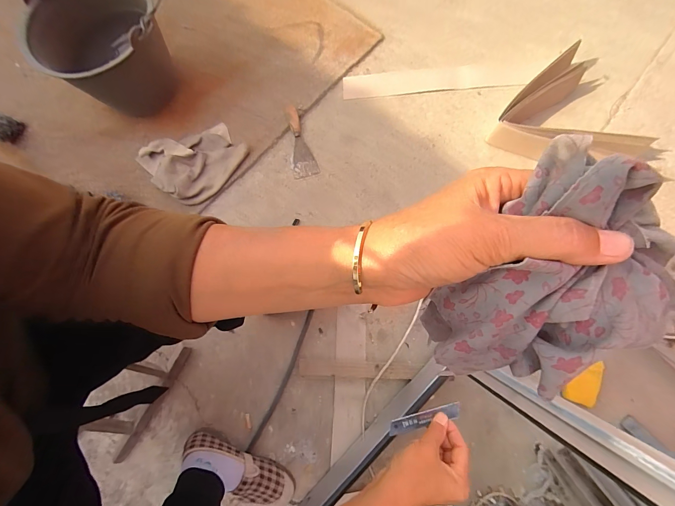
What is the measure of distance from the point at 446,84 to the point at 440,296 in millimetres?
867

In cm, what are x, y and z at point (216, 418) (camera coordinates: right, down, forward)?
(-28.2, 38.7, 72.8)

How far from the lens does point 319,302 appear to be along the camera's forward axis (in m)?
0.21

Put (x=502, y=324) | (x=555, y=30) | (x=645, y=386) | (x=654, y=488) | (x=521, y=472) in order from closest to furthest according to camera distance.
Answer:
(x=502, y=324) < (x=654, y=488) < (x=521, y=472) < (x=645, y=386) < (x=555, y=30)

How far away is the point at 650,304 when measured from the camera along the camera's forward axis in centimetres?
15.8

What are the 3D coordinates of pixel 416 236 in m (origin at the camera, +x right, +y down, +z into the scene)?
(0.042, -0.009, 0.168)

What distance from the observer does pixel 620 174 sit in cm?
13.8

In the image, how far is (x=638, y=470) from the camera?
31.1 cm

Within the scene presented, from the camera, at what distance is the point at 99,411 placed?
375 millimetres

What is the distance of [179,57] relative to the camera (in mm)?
963

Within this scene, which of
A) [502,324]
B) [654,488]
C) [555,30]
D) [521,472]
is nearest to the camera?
[502,324]

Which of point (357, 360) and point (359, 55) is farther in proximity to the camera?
point (359, 55)

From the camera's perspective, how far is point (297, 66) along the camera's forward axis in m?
0.92

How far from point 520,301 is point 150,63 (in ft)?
3.01

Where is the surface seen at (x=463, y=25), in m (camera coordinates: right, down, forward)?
(0.372, -0.674, 0.926)

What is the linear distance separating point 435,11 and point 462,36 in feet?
0.42

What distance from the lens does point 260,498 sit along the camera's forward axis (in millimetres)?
660

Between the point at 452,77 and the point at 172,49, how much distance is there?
0.85 meters

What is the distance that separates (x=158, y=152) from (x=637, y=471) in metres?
1.07

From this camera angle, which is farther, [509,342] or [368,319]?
[368,319]

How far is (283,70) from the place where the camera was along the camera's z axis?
92.3 centimetres

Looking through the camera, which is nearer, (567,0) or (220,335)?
(220,335)

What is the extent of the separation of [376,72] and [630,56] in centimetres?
73.7
